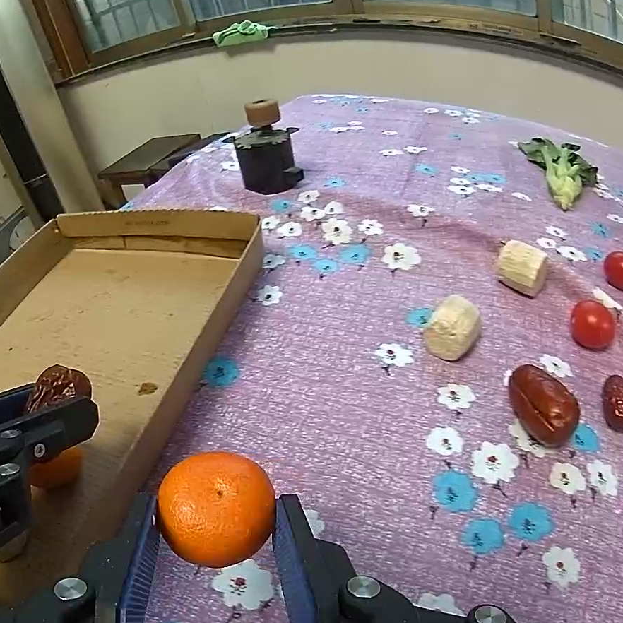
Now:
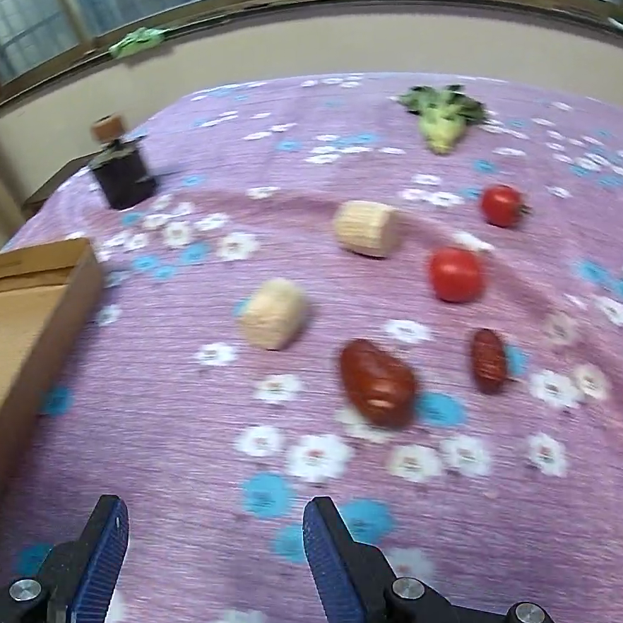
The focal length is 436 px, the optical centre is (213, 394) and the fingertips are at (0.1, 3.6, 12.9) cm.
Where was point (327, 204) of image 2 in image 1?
[481, 236]
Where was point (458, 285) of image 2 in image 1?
[596, 334]
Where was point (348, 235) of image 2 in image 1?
[509, 270]
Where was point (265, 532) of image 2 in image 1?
[454, 524]
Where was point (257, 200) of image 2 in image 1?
[416, 217]
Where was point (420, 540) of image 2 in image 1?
[572, 541]
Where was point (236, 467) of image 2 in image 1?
[426, 462]
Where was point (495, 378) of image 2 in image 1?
out of view
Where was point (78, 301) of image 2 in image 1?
[245, 275]
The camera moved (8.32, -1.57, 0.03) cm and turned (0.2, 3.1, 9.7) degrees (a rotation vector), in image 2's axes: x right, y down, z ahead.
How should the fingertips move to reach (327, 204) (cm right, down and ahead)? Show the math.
Match in image 1: (481, 236)
Lens distortion: too large to triangulate
Depth by eye ≈ 27.1 cm
Right of the camera ≈ 7.8 cm
Down from the camera ≈ -13.0 cm
From the fingertips = (right, down, depth) − fingertips = (7.8, -13.0, 27.1) − (0.1, 3.6, 12.9) = (7.7, -16.6, 14.2) cm
Between the fingers? no
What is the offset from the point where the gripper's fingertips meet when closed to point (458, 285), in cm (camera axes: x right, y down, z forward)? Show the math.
Match in image 1: (596, 334)
Lens distortion: too large to triangulate
Depth by eye ≈ 19.3 cm
Right of the camera ≈ 12.6 cm
Down from the camera ≈ -5.6 cm
From the fingertips = (right, down, depth) − fingertips = (12.6, -5.6, 19.3) − (0.1, 3.6, 12.9) = (12.5, -9.2, 6.4) cm
Between the fingers? no
